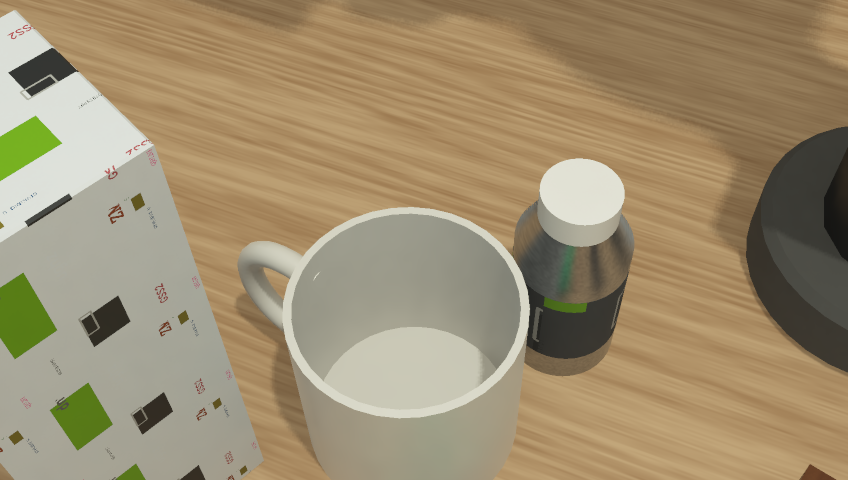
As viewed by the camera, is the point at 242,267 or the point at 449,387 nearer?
the point at 242,267

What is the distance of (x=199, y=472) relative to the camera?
0.389m

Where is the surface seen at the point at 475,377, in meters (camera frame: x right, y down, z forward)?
(0.021, 0.057, 0.438)

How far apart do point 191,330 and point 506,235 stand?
193 millimetres

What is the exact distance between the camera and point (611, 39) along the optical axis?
556 mm

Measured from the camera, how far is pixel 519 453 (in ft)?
1.386

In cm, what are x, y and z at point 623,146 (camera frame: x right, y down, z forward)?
(9.6, -4.5, 51.3)

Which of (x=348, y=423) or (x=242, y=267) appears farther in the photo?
(x=242, y=267)

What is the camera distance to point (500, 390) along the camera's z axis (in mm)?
355

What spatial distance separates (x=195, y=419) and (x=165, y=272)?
0.082m

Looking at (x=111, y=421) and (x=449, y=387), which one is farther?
(x=449, y=387)

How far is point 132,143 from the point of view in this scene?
0.264 meters

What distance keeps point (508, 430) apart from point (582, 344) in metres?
0.050

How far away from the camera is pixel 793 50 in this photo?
21.59 inches

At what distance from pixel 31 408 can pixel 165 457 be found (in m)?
0.078

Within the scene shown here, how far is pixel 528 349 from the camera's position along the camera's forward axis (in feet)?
1.427

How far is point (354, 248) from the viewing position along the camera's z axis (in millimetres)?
395

